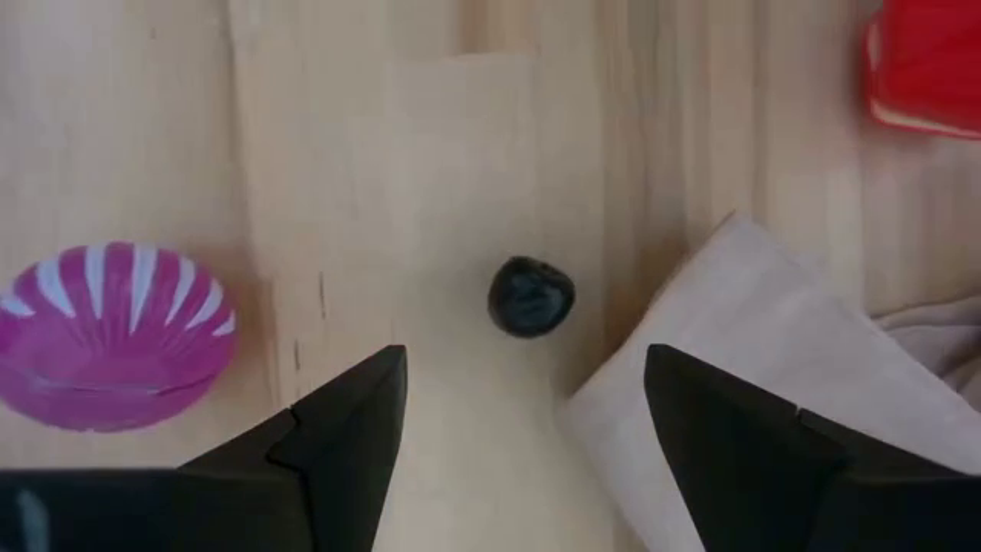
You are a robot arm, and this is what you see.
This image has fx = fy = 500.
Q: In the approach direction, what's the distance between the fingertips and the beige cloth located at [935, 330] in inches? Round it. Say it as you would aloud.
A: two inches
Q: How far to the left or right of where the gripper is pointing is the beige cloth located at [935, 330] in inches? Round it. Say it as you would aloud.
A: five inches to the right
